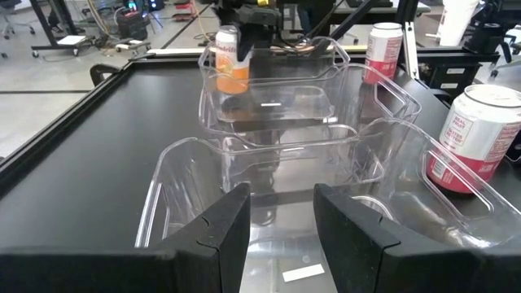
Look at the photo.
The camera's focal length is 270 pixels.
<question>Follow the gripper's pointing line: does it get within 1 in of the orange can? (yes/no)</question>
<answer>No.</answer>
<question>How far away does the orange can sit from the point where this was shot?</question>
<answer>Approximately 20.2 in.</answer>
